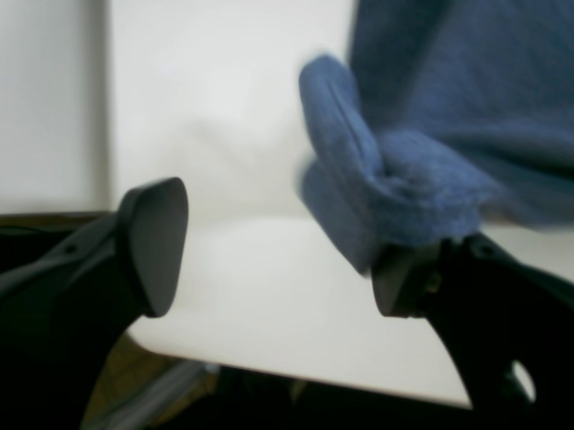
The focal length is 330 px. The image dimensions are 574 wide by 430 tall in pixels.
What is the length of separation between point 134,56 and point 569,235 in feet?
1.233

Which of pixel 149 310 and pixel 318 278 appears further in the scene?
pixel 318 278

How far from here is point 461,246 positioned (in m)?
0.076

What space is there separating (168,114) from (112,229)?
0.248 m

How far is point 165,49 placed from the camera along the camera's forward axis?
0.299 meters

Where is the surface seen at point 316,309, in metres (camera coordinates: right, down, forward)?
(0.023, 0.072, 0.247)

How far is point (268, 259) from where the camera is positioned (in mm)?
265

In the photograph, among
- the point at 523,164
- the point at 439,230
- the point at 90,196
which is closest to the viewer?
the point at 439,230

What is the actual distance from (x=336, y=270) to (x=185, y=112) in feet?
0.629

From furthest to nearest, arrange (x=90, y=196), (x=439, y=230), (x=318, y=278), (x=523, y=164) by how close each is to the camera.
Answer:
1. (x=90, y=196)
2. (x=318, y=278)
3. (x=523, y=164)
4. (x=439, y=230)

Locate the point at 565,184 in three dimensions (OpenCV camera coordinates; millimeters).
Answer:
(115, -13, 134)

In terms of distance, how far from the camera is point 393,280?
84mm

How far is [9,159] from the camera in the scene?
0.398m

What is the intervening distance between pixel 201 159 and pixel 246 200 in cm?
5.9

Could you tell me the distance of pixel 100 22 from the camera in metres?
0.336

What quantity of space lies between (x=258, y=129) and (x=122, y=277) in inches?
8.02

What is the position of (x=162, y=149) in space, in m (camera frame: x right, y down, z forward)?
(-0.117, -0.061, 0.305)

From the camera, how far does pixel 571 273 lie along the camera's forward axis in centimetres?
18.9

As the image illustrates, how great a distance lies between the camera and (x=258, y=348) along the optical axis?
10.61 inches

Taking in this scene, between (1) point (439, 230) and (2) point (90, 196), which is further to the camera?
(2) point (90, 196)

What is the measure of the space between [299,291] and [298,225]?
2.02 inches

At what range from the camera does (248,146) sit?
0.877ft

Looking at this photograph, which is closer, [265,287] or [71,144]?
[265,287]
